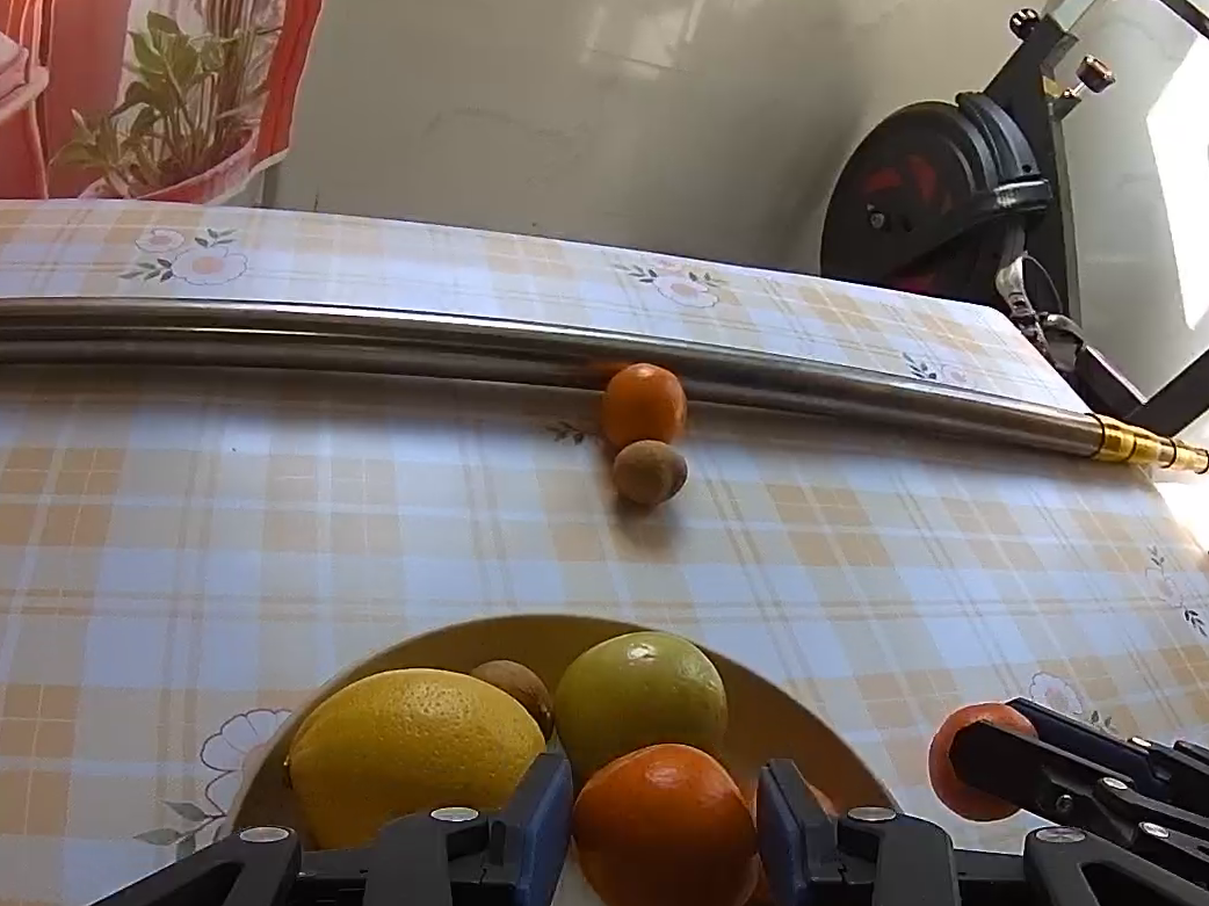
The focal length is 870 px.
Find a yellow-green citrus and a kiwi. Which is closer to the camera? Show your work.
Yellow-green citrus: pixel (642, 704), depth ~ 22.4 cm
Kiwi: pixel (650, 472), depth ~ 33.2 cm
Depths: 22.4 < 33.2
Closer: yellow-green citrus
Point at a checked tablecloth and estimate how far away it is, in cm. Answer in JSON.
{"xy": [95, 542], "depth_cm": 24.3}
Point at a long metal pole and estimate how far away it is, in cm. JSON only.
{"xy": [328, 339], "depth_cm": 31.9}
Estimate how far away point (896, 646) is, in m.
0.339
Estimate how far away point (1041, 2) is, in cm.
126.8
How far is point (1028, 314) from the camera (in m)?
0.843
